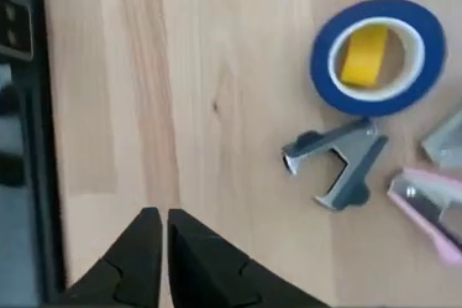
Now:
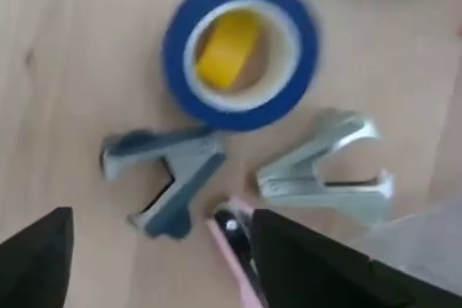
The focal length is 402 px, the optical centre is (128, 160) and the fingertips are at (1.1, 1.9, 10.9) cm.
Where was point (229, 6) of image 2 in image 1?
[355, 27]
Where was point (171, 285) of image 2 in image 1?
[367, 247]
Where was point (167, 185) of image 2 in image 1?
[342, 169]
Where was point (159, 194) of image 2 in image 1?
[338, 177]
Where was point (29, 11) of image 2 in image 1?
[207, 76]
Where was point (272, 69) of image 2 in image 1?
[408, 60]
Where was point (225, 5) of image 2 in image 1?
[352, 27]
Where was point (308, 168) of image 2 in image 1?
out of view
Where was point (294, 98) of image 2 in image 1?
[434, 75]
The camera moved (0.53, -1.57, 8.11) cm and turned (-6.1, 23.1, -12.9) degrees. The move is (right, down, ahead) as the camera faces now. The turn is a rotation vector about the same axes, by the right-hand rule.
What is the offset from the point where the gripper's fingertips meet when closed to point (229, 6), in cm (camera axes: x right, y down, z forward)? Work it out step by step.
Match in image 1: (355, 27)
Lens distortion: small
Without the rotation = (355, 27) rotated by (6.1, -23.1, 12.9) degrees = (202, 32)
Disparity in x = 202 - 229 = -27 px
Pixels from centre = 202 - 128 = 74 px
Depth = (focal length · move right - pixels from centre · move ahead) / disparity = (402 · 0.53 - 74 · 8.11) / (-27) = (213.06 - 600.14) / (-27) = -387.08 / (-27) = 14.3 cm
Right of the camera = (x - centre x) · depth / focal length = (229 - 128) · 14.3 / 402 = 3.6 cm
Down from the camera = (y - centre y) · depth / focal length = (6 - 160) · 14.3 / 402 = -5.5 cm
Offset = (right, down, depth) - fingertips = (3.6, -5.5, 14.3) - (1.1, 1.9, 10.9) = (2.5, -7.4, 3.4) cm
Between the fingers? no
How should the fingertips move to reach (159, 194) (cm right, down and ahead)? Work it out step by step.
Match in image 1: (338, 177)
Lens distortion: small
Without the rotation = (338, 177) rotated by (6.1, -23.1, 12.9) degrees = (157, 159)
Disparity in y = 159 - 194 = -35 px
Pixels from centre = 159 - 160 = -1 px
Depth = (focal length · move down - pixels from centre · move ahead) / disparity = (402 · (-1.57) - (-1) · 8.11) / (-35) = (-631.14 - (-8.11)) / (-35) = -623.03 / (-35) = 17.8 cm
Right of the camera = (x - centre x) · depth / focal length = (159 - 128) · 17.8 / 402 = 1.4 cm
Down from the camera = (y - centre y) · depth / focal length = (194 - 160) · 17.8 / 402 = 1.5 cm
Offset = (right, down, depth) - fingertips = (1.4, 1.5, 17.8) - (1.1, 1.9, 10.9) = (0.3, -0.4, 6.9) cm
Between the fingers? no
